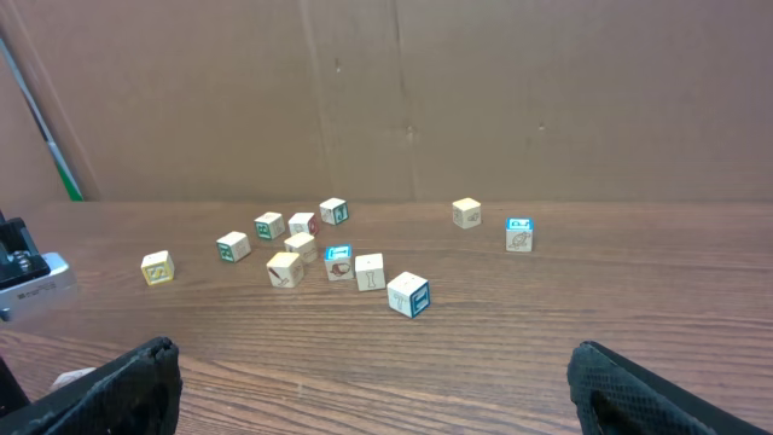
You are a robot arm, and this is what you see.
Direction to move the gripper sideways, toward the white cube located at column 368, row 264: left.
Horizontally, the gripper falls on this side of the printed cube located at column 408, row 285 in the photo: left
